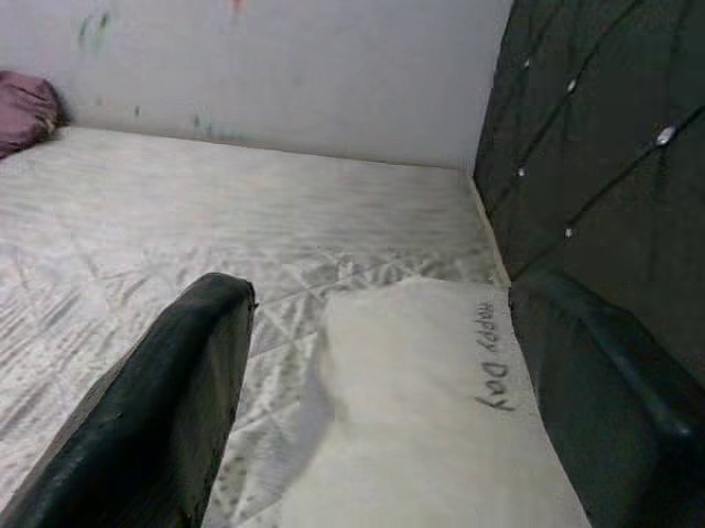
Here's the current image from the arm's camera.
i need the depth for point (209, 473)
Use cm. ~7.7 cm
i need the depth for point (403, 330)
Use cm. ~46.7 cm
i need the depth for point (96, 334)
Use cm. ~63.1 cm
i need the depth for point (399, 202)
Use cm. ~106.3 cm
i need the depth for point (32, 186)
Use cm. ~100.3 cm
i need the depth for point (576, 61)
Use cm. ~65.1 cm
